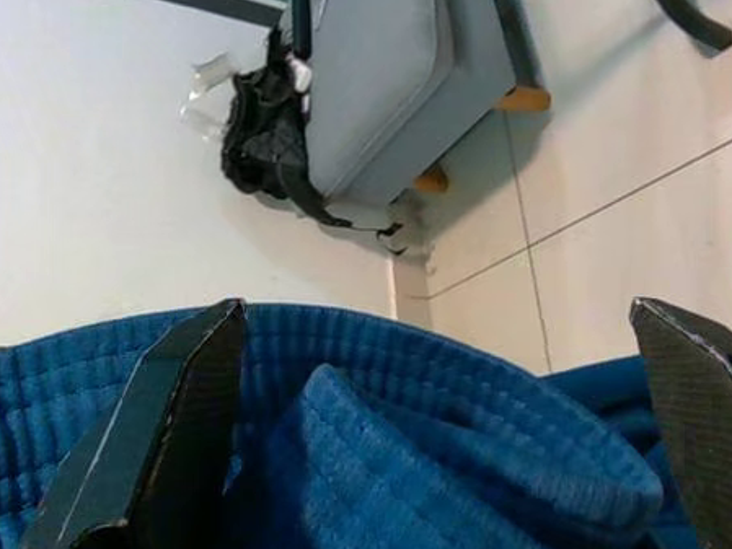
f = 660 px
* **the thick waistband seen at (432, 469) distance from viewpoint:** 9.1 cm.
* **range to the surface at (196, 372):** 8.7 cm.
* **point-to-point distance the thick waistband seen at (432, 469)–the surface at (713, 458):** 3.7 cm.
* **far object the surface at (726, 237) vs the surface at (279, 530):** The surface at (726, 237).
